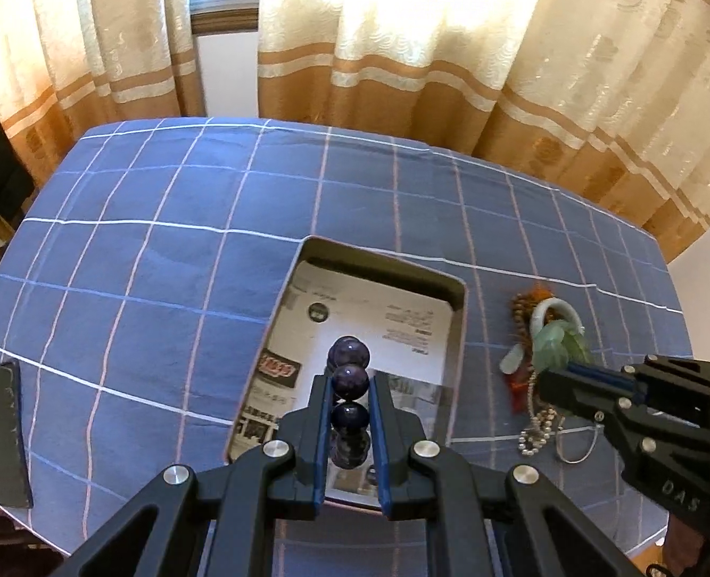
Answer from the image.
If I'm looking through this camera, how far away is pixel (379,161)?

approx. 40.3 cm

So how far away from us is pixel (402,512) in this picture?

approx. 6.6 cm

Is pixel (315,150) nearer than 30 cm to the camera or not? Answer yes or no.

no

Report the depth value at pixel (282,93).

approx. 65.5 cm

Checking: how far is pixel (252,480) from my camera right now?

approx. 6.5 cm

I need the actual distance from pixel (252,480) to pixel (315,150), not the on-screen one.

approx. 40.1 cm

